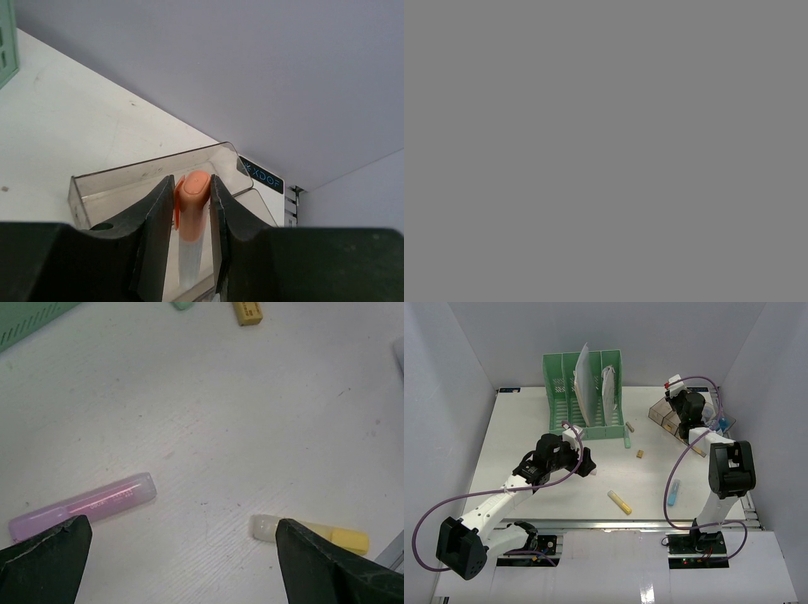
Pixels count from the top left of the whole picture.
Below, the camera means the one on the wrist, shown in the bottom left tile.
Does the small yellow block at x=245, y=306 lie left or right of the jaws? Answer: right
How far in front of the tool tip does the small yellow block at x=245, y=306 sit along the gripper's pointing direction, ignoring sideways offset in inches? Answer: approx. 10.7 inches
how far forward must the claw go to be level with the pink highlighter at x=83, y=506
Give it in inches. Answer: approx. 3.1 inches
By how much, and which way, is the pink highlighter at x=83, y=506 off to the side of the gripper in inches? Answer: left 3.3 inches
